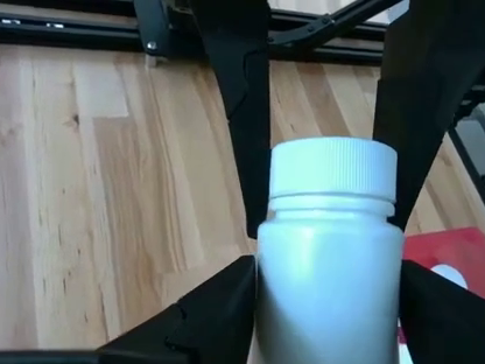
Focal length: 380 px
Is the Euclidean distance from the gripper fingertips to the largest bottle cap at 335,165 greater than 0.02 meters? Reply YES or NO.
YES.
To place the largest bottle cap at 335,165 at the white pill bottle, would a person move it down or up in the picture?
down
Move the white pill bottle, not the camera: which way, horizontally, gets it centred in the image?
left
